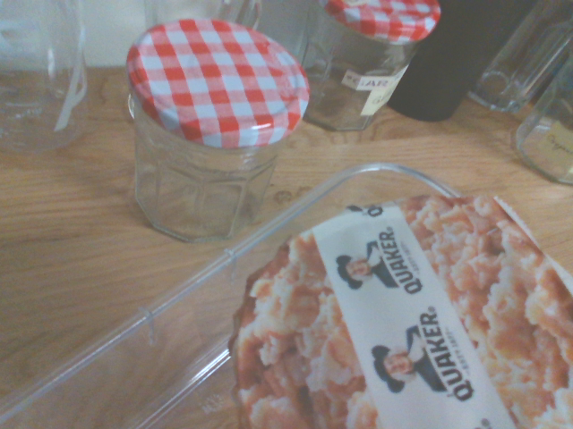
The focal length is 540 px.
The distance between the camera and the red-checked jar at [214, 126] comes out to 233 millimeters.
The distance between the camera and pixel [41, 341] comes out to 254 millimeters.
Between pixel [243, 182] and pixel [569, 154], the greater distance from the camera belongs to pixel [569, 154].
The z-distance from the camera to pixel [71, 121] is 317 millimeters.
